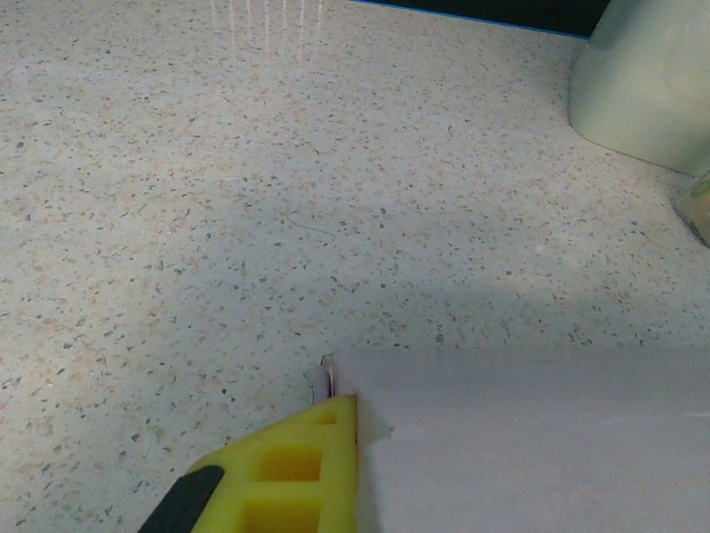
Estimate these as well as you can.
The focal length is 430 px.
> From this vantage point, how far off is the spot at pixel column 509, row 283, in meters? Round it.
0.24
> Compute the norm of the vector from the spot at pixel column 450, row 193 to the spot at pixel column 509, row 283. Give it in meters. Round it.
0.07
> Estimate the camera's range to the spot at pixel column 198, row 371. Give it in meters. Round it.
0.19
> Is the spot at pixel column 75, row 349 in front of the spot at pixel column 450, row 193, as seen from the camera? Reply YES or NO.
YES.
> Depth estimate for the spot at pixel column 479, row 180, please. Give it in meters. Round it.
0.28
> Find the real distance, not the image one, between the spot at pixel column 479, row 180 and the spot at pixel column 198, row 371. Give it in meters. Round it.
0.21
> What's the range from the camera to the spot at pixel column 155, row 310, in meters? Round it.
0.20
